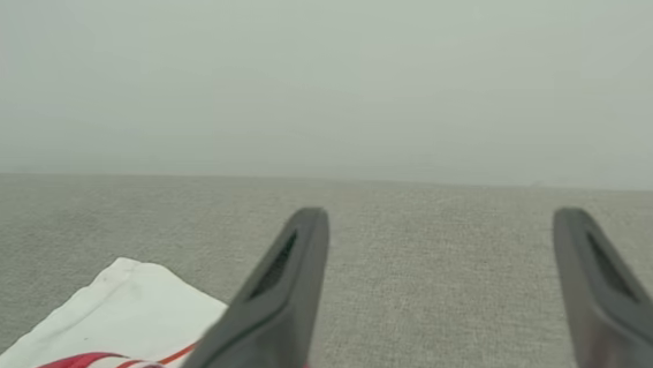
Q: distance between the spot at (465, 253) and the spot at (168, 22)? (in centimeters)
47.2 centimeters
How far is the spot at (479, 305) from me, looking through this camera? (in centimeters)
I'd estimate 32.0 centimeters.
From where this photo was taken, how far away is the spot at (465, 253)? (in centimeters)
The camera is 36.8 centimeters from the spot at (465, 253).
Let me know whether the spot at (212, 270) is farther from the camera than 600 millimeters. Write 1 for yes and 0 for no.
0
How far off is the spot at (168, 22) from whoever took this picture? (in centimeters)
The camera is 68.1 centimeters from the spot at (168, 22).
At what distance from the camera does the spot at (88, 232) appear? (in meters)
I'd say 0.467 meters.
